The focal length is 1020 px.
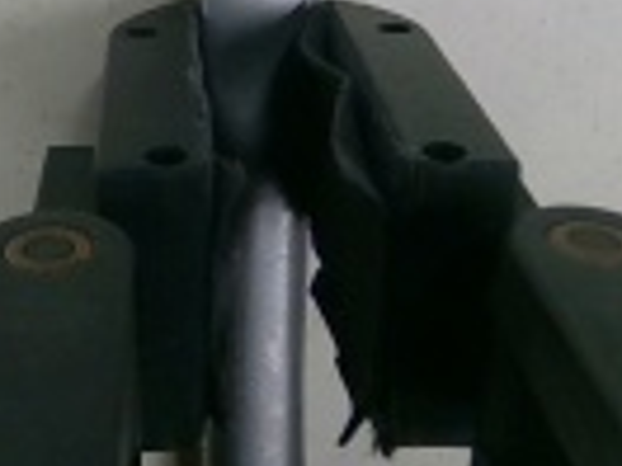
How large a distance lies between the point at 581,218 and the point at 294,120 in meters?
0.030

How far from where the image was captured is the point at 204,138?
0.078m

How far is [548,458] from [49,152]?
0.054 m

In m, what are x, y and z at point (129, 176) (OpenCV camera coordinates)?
(-0.014, -0.004, 0.075)

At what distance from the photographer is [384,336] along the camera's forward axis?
0.081 m

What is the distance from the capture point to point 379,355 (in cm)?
8.2

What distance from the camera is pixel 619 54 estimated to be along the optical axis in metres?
0.127

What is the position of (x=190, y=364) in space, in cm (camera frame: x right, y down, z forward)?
(-1.0, 1.1, 8.4)

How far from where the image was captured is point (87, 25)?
0.101 meters

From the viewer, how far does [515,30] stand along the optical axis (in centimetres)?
12.0

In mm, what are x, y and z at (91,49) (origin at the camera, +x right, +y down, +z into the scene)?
(-22, -19, 102)

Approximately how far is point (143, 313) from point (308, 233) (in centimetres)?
2.8

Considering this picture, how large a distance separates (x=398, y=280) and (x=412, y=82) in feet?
0.058

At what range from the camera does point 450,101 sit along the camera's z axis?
0.274ft

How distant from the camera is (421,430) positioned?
0.282 feet

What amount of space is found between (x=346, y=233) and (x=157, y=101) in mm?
19

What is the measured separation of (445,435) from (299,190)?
0.027 m

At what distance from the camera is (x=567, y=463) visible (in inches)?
2.91
